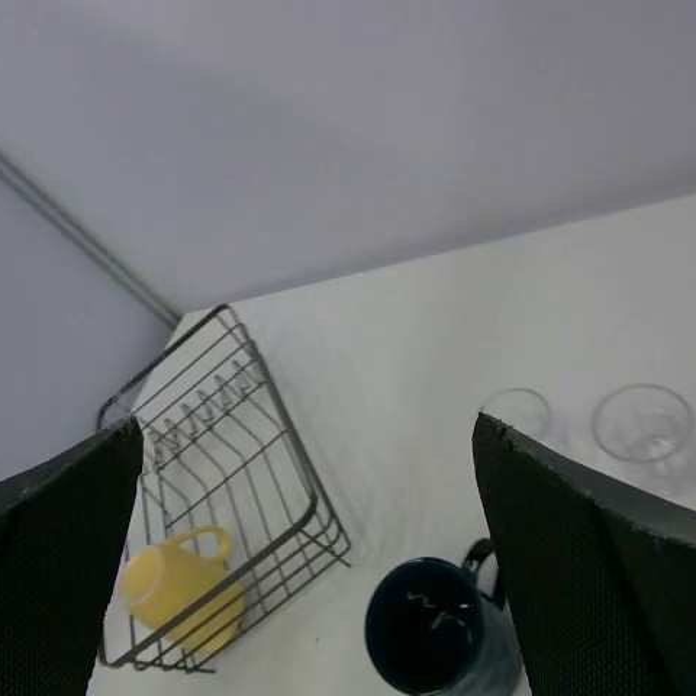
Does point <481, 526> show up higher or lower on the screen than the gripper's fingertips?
lower
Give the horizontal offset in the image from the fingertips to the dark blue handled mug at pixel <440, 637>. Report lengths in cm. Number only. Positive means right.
10.1
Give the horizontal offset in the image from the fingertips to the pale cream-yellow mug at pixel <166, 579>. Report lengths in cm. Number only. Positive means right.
-12.7
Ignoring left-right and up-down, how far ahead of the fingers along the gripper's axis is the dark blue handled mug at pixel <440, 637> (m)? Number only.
0.032
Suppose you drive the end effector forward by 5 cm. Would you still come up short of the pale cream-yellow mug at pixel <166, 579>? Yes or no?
yes
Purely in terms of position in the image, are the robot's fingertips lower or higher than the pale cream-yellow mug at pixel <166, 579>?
higher
